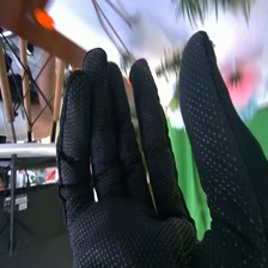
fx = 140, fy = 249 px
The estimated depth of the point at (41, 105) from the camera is 89.7 centimetres.
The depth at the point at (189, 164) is 128.7 centimetres.
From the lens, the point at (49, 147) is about 56.8 centimetres away.
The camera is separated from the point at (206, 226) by 117.6 centimetres.
